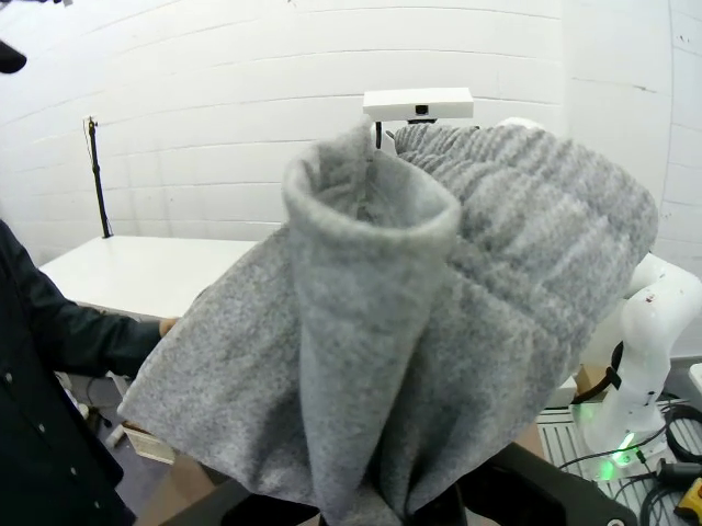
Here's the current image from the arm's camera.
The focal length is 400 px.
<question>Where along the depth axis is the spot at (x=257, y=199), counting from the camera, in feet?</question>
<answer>5.7</answer>
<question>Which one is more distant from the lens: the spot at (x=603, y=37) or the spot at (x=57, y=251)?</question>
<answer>spot at (x=57, y=251)</answer>
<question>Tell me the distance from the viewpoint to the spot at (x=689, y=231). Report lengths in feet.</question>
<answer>4.8</answer>
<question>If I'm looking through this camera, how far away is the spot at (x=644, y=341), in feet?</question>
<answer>1.7</answer>
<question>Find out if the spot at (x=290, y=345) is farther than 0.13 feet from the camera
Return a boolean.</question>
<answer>True</answer>
